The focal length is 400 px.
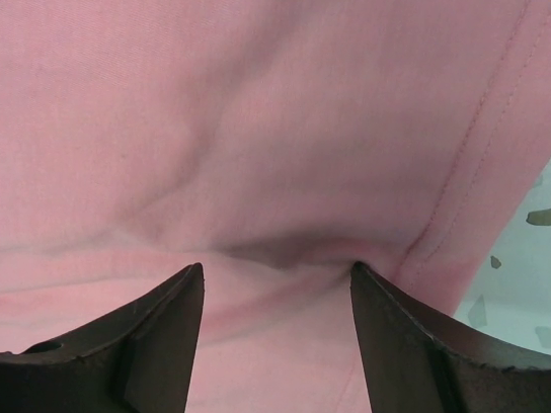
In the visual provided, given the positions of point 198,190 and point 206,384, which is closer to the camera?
point 198,190

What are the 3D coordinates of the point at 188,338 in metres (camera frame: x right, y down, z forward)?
(-0.027, 0.042, 0.124)

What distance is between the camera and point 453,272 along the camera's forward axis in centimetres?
13.9

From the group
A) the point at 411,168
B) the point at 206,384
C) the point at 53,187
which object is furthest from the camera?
the point at 206,384

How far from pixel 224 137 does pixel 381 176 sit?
0.182 ft

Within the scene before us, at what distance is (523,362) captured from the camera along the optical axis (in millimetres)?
59

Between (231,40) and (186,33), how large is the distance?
1.5cm

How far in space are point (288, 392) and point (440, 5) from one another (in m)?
0.17

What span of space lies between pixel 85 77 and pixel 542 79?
0.479ft

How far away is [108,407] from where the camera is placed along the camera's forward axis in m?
0.07

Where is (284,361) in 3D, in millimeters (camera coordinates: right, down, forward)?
(4, 73, 183)

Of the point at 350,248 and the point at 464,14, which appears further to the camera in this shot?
the point at 350,248

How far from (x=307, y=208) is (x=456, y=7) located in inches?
2.94

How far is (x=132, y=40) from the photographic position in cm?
13.4

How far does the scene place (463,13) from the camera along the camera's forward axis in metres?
0.11

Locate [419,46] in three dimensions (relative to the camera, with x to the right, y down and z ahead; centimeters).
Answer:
(4.0, -4.5, 11.2)

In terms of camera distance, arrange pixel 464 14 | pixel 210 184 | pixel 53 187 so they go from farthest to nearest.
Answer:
pixel 53 187, pixel 210 184, pixel 464 14

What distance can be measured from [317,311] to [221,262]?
0.04 m

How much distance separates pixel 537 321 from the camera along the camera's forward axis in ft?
0.46

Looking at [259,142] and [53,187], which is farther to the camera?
[53,187]

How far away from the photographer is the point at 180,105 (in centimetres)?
14.0

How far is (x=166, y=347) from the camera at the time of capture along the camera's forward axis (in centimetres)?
10.0

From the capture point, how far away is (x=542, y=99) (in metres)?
0.11
